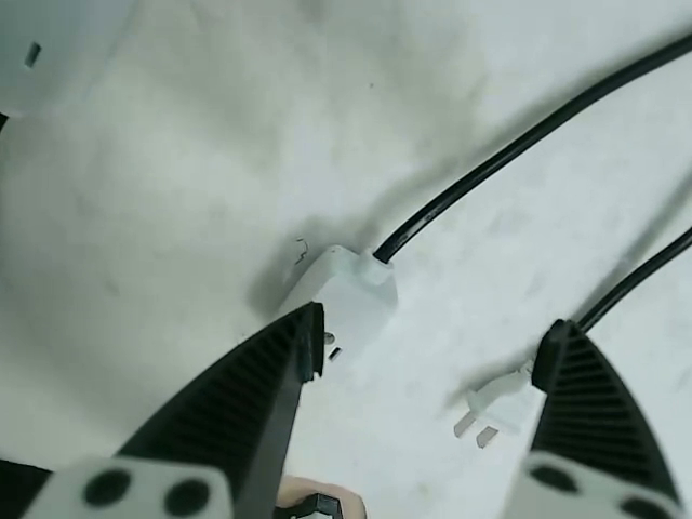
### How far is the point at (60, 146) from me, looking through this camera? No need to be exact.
That's 149 mm.

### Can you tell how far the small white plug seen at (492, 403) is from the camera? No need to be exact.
188 mm or so.

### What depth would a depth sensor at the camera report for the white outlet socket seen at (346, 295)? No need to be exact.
Maybe 152 mm.

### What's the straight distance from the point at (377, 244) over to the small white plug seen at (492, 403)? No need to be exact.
approx 79 mm

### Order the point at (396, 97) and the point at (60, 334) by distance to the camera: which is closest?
The point at (396, 97) is the nearer one.

